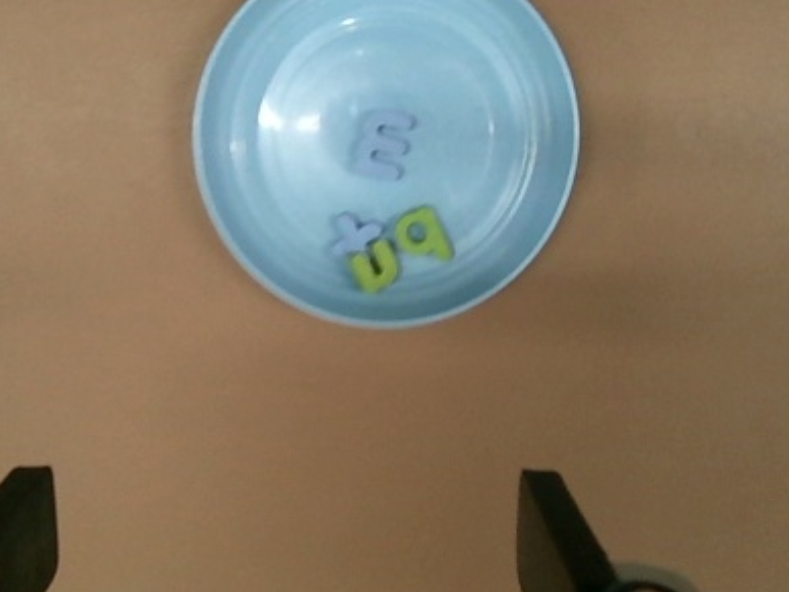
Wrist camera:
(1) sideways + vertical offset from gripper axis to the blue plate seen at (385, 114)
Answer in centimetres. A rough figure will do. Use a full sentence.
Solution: In the gripper's own frame, pointing the fingers straight at the blue plate seen at (385, 114) calls for a shift of 4 centimetres to the right and 9 centimetres up.
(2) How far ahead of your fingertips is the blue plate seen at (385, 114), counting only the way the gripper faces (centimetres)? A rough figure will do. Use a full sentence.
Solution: In the gripper's forward direction, the gap from the tips to the blue plate seen at (385, 114) measures 27 centimetres.
